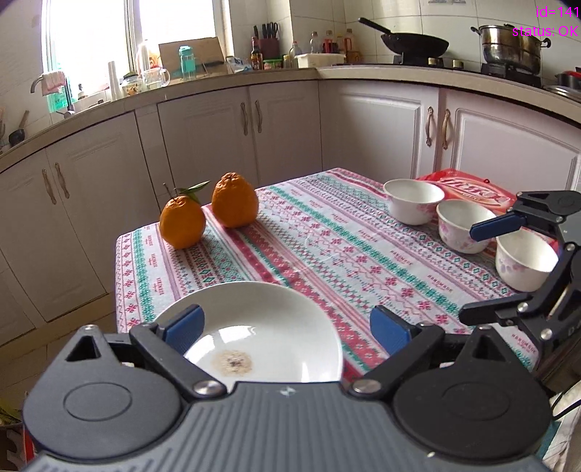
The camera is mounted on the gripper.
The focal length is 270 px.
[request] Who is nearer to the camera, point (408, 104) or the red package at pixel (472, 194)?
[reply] The red package at pixel (472, 194) is closer to the camera.
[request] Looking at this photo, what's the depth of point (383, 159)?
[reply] Point (383, 159) sits about 102.3 cm away.
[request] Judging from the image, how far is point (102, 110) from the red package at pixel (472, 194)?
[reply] Best guess: 113.6 cm.
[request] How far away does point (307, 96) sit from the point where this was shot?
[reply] The depth is 113.2 cm.
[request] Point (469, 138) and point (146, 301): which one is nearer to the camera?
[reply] Point (146, 301) is closer to the camera.
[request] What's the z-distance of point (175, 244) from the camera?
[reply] Roughly 39.8 cm.
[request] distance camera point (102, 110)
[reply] I'd say 67.4 cm.
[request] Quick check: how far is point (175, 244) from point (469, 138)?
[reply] About 88.3 cm apart.
